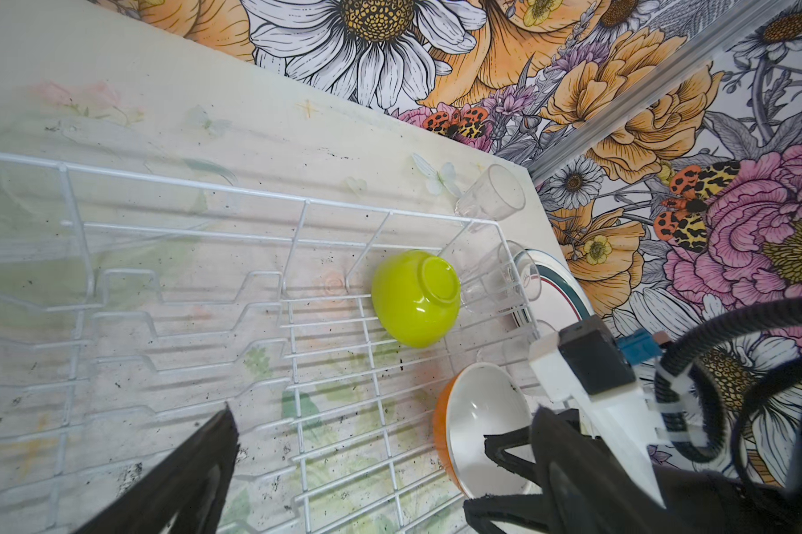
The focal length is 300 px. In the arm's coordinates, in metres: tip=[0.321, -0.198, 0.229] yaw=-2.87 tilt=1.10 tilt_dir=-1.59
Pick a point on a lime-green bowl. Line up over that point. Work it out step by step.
Lime-green bowl: pixel (415, 301)
Where the gripper would land: (255, 447)
Error right in the picture ≈ 0.118 m
Error up in the picture ≈ 0.121 m
Picture right, in the arm's axes = (cos(yaw), sin(yaw)) = (cos(-2.87), sin(-2.87)) = (-0.963, -0.268)
Picture up, in the arm's axes = (-sin(yaw), cos(yaw)) = (0.268, -0.963)
Move = error right × picture right + error up × picture up = 0.118 × (-0.963, -0.268) + 0.121 × (0.268, -0.963) = (-0.081, -0.148) m
Goal = tip + move = (0.321, -0.198) + (-0.081, -0.148) = (0.240, -0.346) m
Distance to move = √((-0.081)² + (-0.148)²) = 0.169 m
Lined up already (within 0.02 m)? 0.169 ≥ 0.02, so no
